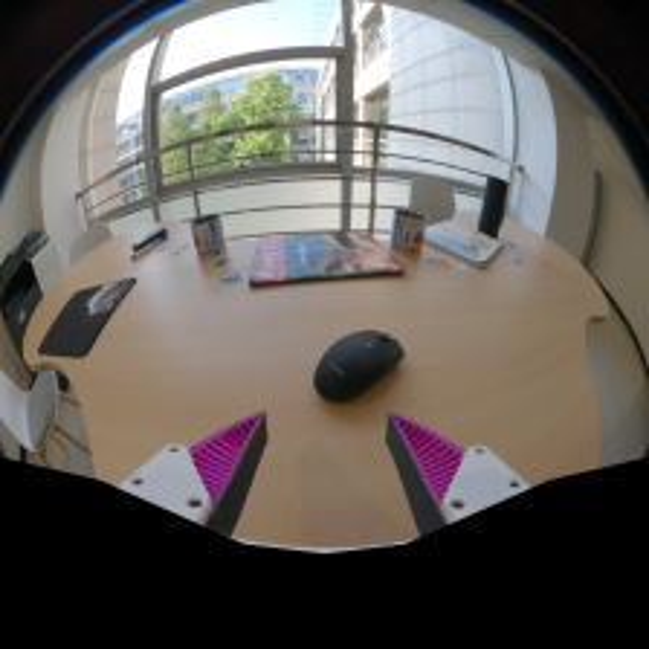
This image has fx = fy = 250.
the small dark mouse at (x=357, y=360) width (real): 0.06 metres
